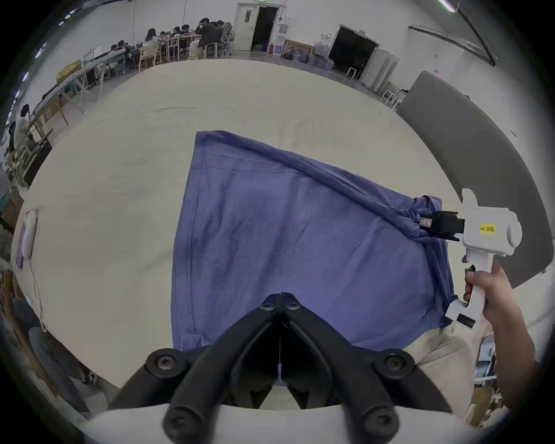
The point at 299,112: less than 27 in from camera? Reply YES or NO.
YES
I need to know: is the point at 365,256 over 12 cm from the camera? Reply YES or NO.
YES
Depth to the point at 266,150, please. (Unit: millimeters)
Its depth is about 268 mm.
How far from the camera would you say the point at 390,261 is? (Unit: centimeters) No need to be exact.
23 cm from the camera.
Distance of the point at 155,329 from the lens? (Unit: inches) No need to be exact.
Approximately 5 in.
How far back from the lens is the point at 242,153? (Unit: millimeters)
262 mm or so.
